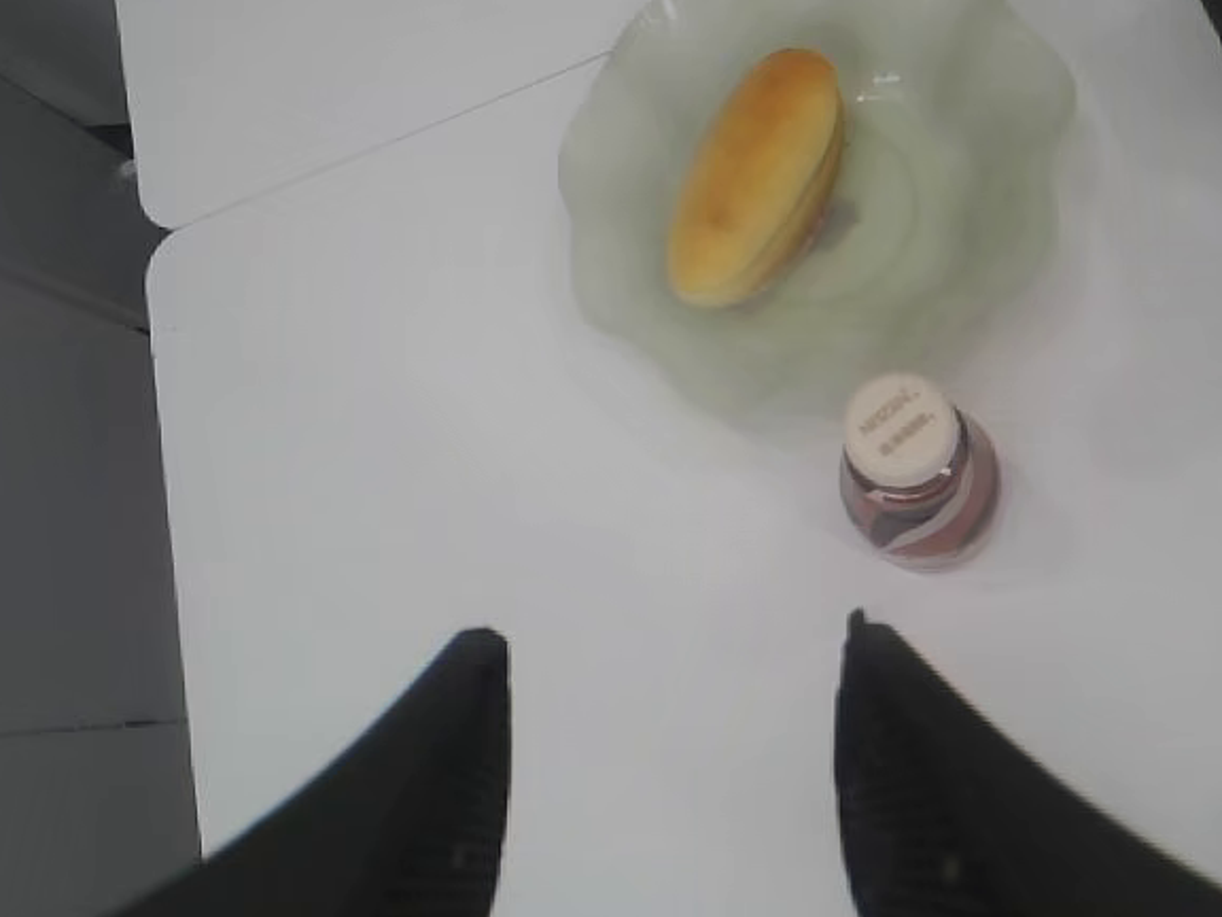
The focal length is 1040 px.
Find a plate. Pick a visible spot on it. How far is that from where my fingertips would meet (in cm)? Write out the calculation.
Where the fingertips would meet: at (672, 701), depth ≈ 12.0 cm
Plate: at (612, 187), depth ≈ 48.2 cm
Forward = object depth - fingertip depth = 48.2 - 12.0 = 36.2 cm
Right of the fingertips ≈ -2.1 cm
Down from the fingertips ≈ -14.2 cm
Total distance = √(forward² + right² + down²) = √(36.2² + (-2.1)² + (-14.2)²) = 38.9 cm
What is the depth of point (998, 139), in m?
0.45
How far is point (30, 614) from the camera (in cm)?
96.3
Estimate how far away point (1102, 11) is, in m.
0.47
